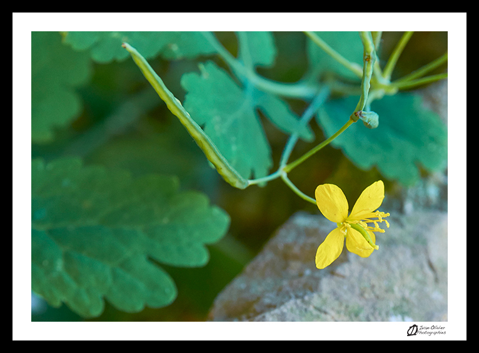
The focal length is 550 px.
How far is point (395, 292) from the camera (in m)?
0.137
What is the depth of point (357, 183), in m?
0.162
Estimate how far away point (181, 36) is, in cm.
14.3
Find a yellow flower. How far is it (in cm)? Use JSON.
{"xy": [350, 223], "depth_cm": 11.5}
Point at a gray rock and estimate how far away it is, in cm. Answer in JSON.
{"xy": [347, 276], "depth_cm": 13.7}
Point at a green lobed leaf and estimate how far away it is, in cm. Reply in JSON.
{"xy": [114, 235], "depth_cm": 14.5}
